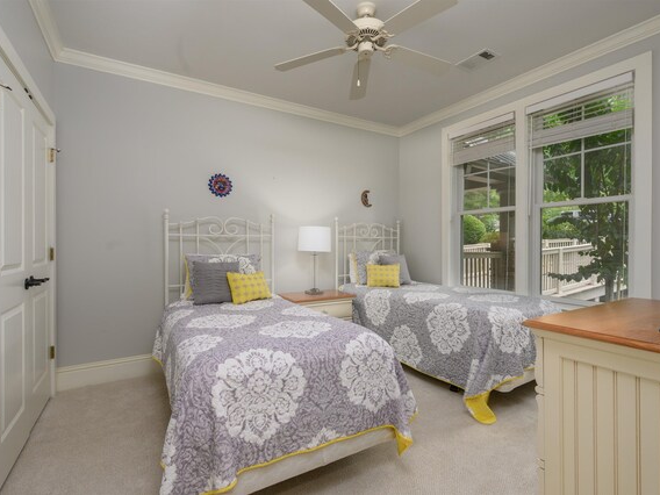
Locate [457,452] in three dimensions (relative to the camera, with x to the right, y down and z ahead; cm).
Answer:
(72, 116, 196)

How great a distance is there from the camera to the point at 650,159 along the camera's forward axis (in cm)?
248

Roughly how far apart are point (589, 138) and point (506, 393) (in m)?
2.25

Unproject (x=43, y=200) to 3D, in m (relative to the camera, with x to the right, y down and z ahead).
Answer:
(-1.99, -0.33, 2.48)

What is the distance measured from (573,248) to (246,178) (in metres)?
3.18

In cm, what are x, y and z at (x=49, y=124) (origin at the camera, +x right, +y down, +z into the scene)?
(-207, -91, 263)

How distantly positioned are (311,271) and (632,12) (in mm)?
3429

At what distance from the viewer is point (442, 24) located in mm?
2483

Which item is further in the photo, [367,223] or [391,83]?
[367,223]

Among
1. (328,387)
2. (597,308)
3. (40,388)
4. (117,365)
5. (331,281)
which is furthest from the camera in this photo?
(331,281)

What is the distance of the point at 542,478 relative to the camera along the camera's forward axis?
1205 mm

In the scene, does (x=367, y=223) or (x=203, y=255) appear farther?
(x=367, y=223)

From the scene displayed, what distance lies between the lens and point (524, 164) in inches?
131

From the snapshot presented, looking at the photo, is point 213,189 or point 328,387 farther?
point 213,189

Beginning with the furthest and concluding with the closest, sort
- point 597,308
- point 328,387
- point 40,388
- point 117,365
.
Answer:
point 117,365, point 40,388, point 328,387, point 597,308

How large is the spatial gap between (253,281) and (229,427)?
163cm

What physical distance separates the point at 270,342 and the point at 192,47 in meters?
2.44

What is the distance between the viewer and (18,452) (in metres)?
1.95

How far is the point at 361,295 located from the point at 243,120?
7.16 ft

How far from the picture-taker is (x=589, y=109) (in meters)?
2.88

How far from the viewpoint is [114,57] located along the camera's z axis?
9.69 ft

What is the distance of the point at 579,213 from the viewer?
303 centimetres

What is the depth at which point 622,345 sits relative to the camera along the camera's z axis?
3.25 ft
